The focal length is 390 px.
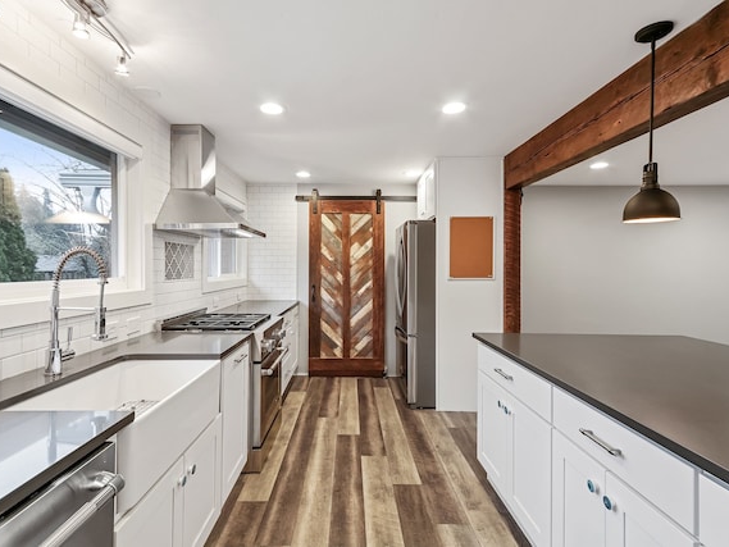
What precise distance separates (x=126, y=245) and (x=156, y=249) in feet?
0.85

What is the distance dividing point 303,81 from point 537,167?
1.94 metres

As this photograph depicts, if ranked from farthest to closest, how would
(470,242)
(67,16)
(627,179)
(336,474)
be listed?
(627,179) → (470,242) → (336,474) → (67,16)

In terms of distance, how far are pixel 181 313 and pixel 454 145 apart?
2.65 metres

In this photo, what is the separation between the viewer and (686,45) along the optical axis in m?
1.74

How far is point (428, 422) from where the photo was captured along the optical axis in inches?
138

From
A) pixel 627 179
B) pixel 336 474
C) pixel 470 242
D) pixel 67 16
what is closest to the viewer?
pixel 67 16

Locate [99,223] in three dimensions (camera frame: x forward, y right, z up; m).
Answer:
(2.22, -1.53, 0.29)

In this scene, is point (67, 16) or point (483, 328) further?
point (483, 328)

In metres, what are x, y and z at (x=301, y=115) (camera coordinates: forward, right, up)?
(2.73, -0.44, 1.10)

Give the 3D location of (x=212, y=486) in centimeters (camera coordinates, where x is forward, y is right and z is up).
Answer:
(186, -73, -102)

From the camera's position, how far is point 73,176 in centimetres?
201

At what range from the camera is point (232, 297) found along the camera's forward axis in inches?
172

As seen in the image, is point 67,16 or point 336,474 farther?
point 336,474

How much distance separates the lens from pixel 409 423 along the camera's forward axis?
3452 millimetres

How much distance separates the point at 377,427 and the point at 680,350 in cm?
218

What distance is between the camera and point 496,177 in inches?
149

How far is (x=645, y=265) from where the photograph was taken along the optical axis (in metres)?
4.86

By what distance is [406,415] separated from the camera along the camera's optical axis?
3637 millimetres

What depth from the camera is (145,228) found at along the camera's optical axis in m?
2.46

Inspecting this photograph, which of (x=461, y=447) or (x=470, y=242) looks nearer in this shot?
(x=461, y=447)

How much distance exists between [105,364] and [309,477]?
1462mm

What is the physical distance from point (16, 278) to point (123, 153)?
3.26 feet
